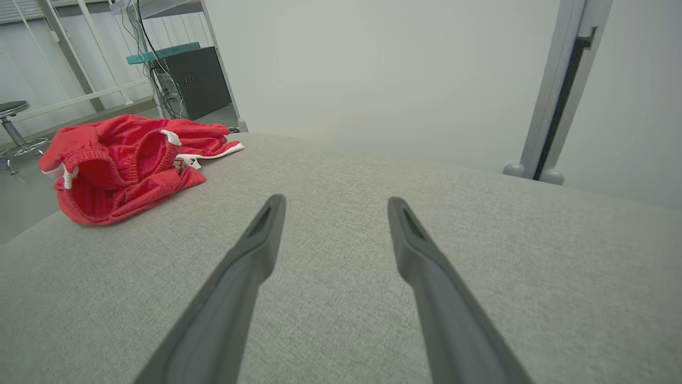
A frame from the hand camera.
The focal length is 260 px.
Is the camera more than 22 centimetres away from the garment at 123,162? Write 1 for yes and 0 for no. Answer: 1
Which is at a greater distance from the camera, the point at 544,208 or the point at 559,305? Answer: The point at 544,208.
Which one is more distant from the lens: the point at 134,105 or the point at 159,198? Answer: The point at 134,105.
